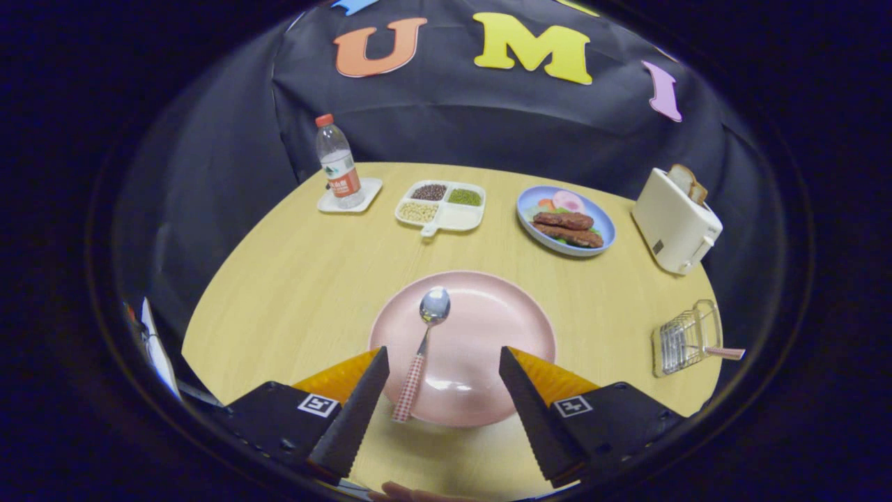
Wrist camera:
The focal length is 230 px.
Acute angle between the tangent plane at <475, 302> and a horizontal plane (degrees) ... 6
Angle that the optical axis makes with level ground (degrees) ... 49
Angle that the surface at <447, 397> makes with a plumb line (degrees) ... 75
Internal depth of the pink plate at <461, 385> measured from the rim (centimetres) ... 2.3
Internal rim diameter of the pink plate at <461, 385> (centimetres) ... 19.7
